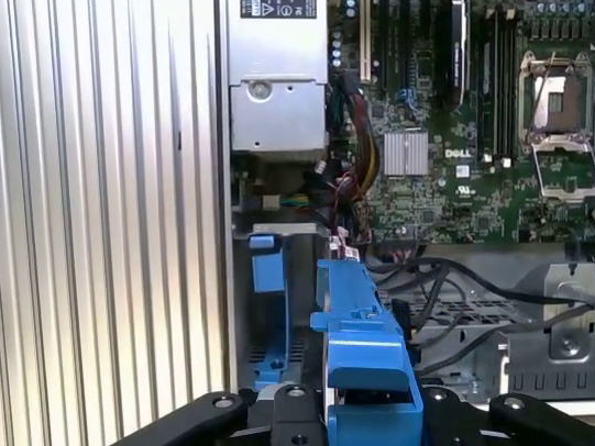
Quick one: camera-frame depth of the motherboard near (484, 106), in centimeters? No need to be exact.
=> Around 44 centimeters.
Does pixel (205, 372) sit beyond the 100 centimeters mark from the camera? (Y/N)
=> N.
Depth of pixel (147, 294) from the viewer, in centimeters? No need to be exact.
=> Around 49 centimeters.
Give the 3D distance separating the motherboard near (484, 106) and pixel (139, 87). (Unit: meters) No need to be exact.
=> Around 0.37 meters.
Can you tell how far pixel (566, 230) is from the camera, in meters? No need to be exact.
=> Around 0.45 meters.
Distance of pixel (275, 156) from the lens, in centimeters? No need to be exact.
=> Around 34 centimeters.
